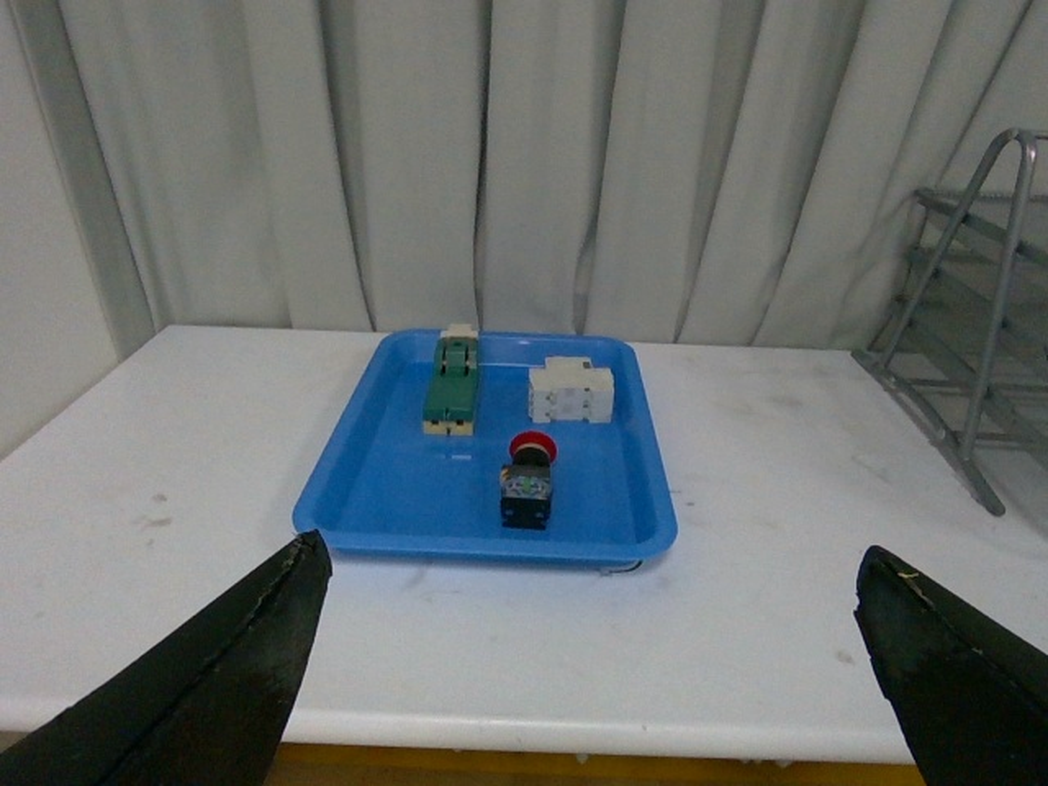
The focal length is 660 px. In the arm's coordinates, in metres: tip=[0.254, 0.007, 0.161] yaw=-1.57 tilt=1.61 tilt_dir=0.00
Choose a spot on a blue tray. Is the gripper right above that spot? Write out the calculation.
Blue tray: pixel (393, 492)
Going straight down, the gripper lands: below the picture
Error right in the picture: about -0.101 m
Error up in the picture: about 0.344 m
Picture right, in the arm's axes = (cos(yaw), sin(yaw)) = (cos(-1.57), sin(-1.57)) = (0.001, -1.000)
Picture up, in the arm's axes = (-sin(yaw), cos(yaw)) = (1.000, 0.001)
Move = error right * picture right + error up * picture up = -0.101 * (0.001, -1.000) + 0.344 * (1.000, 0.001) = (0.344, 0.101) m
New position = tip + move = (0.254, 0.007) + (0.344, 0.101) = (0.598, 0.108) m
Length of the move = sqrt(0.344^2 + 0.101^2) = 0.359 m
Lined up (within 0.02 m)? 0.359 >= 0.02, so no
